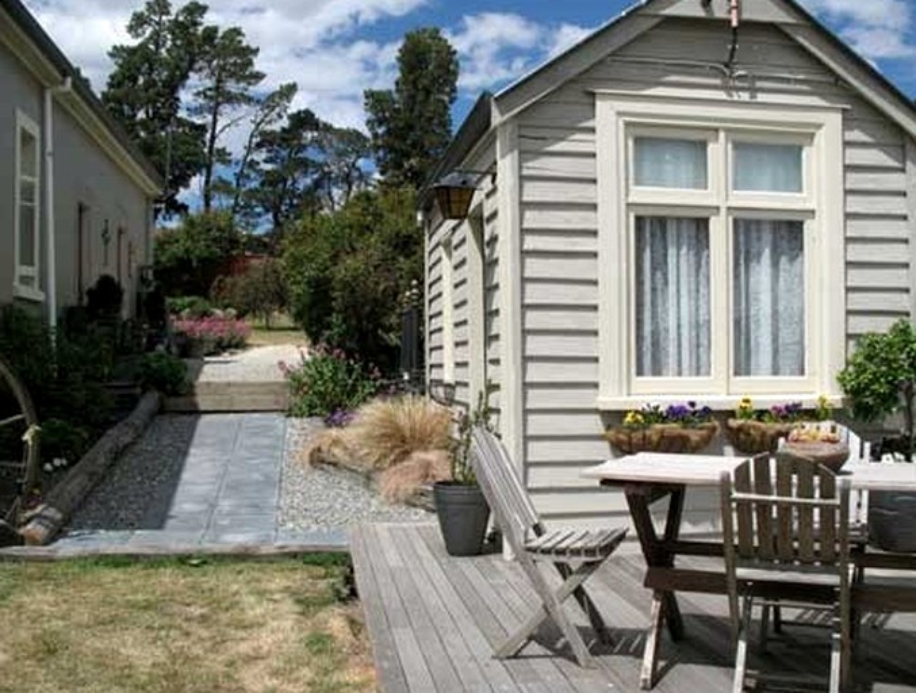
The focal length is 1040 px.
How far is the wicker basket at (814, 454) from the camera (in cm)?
389.6
